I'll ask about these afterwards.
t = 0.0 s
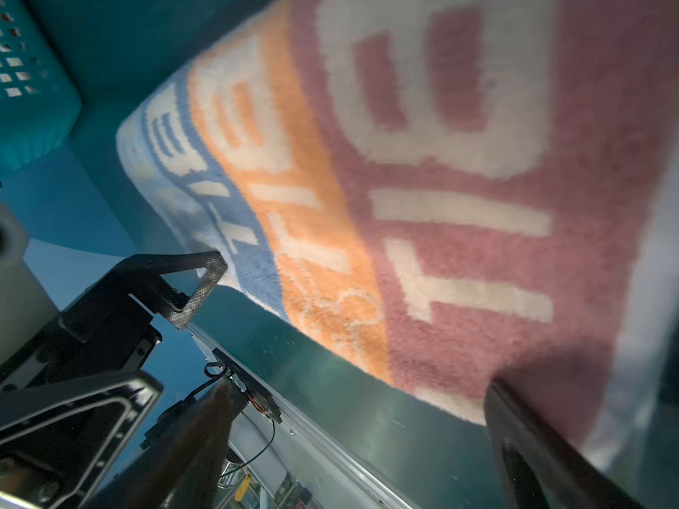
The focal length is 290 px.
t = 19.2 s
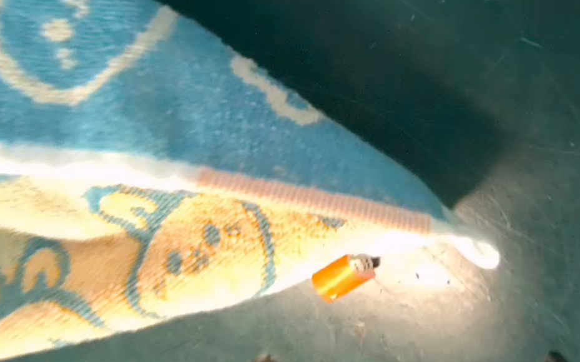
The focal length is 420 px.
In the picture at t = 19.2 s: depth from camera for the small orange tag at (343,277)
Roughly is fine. about 15 cm
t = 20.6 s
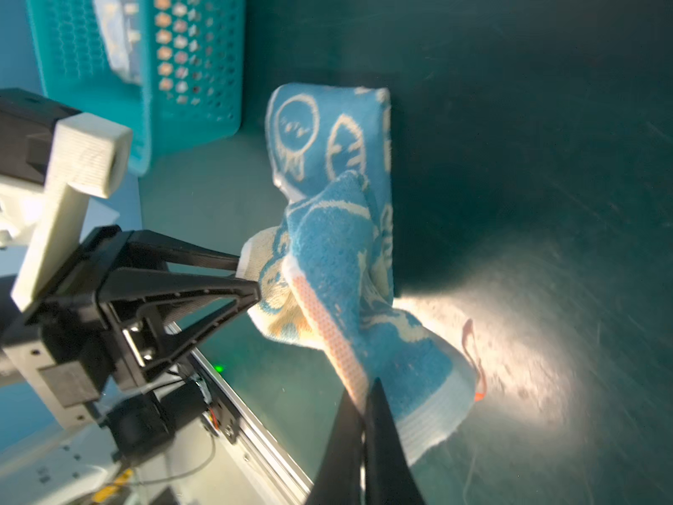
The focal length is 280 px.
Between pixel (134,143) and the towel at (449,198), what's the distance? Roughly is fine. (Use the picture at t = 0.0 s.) about 21 cm
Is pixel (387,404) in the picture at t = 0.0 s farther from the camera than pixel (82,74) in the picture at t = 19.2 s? yes
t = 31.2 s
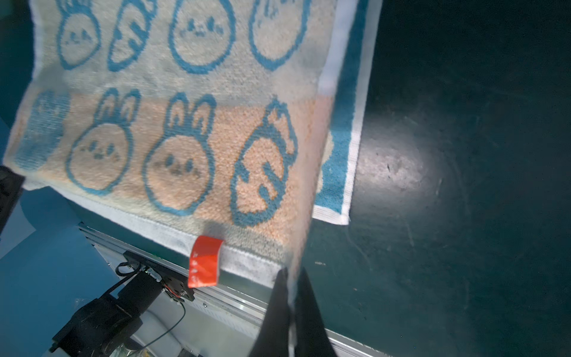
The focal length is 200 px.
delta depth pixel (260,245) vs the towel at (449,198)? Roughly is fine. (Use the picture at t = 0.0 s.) about 8 cm
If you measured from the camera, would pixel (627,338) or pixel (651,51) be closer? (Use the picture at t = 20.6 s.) pixel (651,51)
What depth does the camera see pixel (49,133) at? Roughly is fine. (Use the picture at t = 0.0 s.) about 29 cm
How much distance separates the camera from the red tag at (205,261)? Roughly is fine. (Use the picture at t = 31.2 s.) about 11 cm
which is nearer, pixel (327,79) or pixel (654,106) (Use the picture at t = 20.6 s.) pixel (654,106)
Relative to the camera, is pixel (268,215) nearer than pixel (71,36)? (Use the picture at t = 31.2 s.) yes
